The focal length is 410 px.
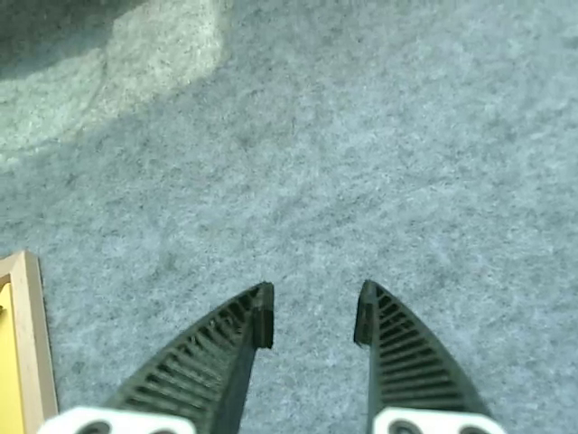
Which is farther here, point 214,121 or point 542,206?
point 214,121

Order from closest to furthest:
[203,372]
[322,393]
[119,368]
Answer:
1. [203,372]
2. [322,393]
3. [119,368]

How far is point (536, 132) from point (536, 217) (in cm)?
3.9

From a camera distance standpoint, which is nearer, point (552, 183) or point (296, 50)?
point (552, 183)

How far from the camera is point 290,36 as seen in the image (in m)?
0.225

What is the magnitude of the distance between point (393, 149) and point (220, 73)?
108 mm

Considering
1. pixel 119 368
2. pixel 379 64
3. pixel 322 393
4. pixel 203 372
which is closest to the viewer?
pixel 203 372

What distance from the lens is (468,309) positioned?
0.155 meters

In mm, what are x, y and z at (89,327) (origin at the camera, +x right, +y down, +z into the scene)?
(-99, 52, 192)

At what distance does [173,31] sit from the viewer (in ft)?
0.816

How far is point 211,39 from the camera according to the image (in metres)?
0.239

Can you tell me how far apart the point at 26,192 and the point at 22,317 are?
7.8cm

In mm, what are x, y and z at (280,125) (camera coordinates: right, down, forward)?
(-10, -47, 206)

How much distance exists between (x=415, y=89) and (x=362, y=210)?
66 mm

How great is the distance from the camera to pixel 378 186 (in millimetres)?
182

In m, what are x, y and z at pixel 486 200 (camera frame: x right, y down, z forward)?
(0.077, -0.007, 0.169)

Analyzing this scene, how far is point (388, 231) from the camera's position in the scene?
0.173 meters

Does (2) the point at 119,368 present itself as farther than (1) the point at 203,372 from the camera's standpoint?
Yes

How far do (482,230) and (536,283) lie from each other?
0.027m

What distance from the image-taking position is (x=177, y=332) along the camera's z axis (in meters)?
0.180

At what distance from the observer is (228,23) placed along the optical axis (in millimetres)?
240

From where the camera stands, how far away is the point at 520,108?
17.9cm
